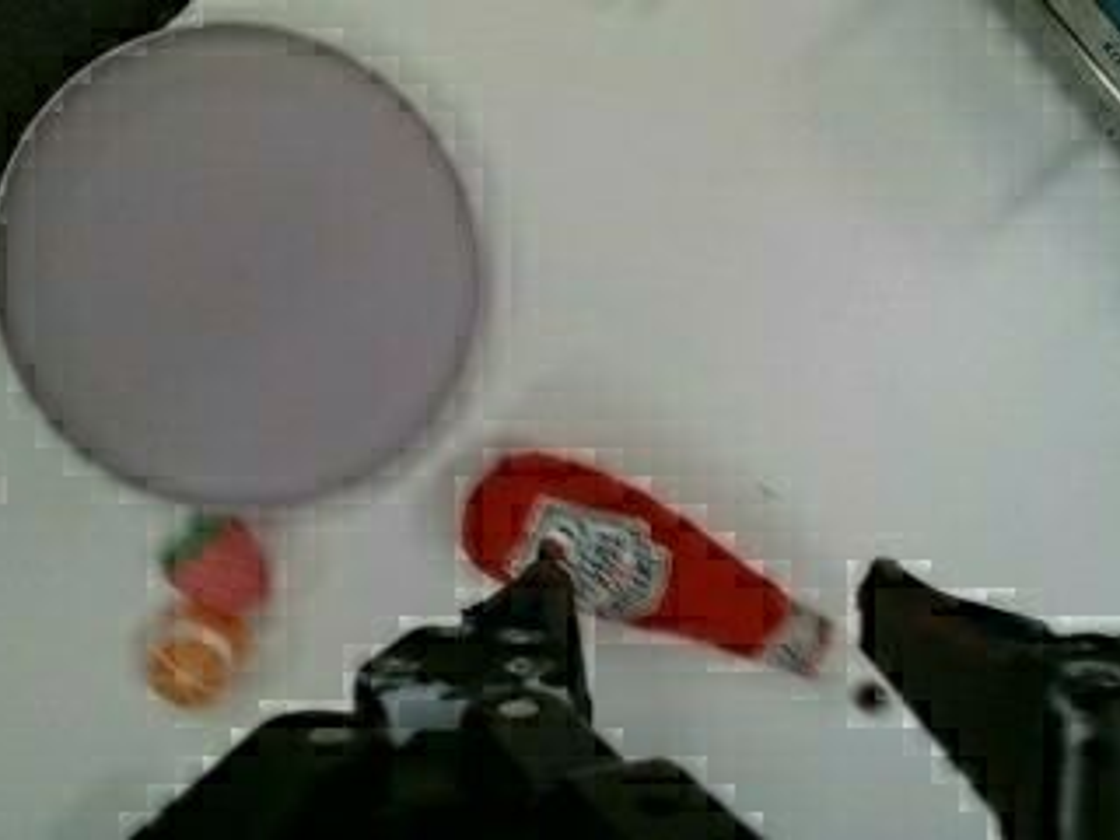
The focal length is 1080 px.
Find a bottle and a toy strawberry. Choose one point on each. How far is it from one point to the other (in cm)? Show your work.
Bottle: at (642, 565), depth ~ 51.8 cm
Toy strawberry: at (218, 565), depth ~ 53.2 cm
Offset in the image plane ~ 20.7 cm
Depth offset = 53.2 - 51.8 = 1.4 cm
Straight-line distance = sqrt(offset in the image plane**2 + depth offset**2) = sqrt(20.7**2 + 1.4**2) = 20.7 cm
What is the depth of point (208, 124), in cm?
49.5
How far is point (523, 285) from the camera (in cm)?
54.9
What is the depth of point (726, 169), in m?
0.556
